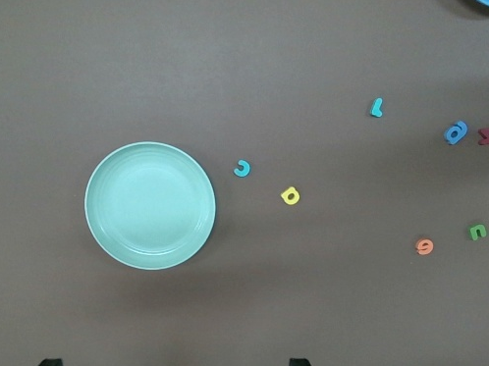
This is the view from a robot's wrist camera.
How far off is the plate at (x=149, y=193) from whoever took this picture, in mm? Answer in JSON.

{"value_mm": 591}

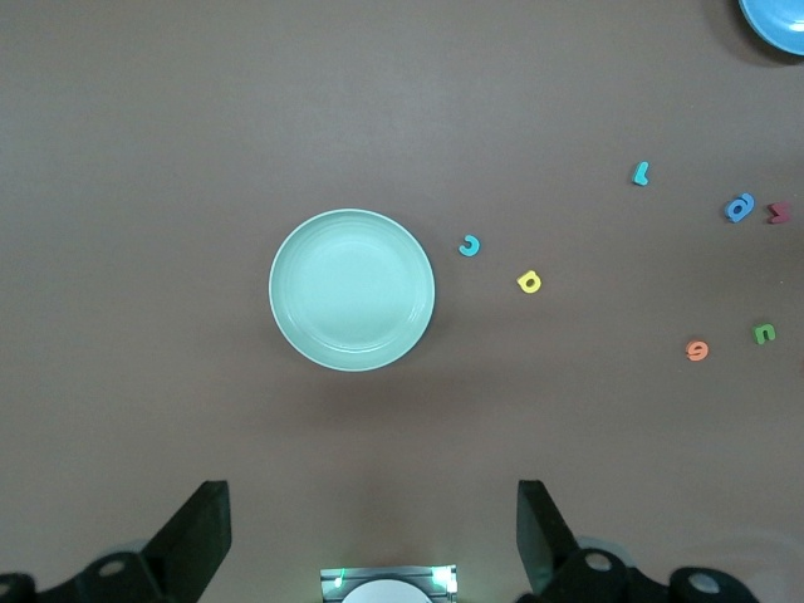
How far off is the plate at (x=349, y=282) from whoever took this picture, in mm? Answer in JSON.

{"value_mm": 598}

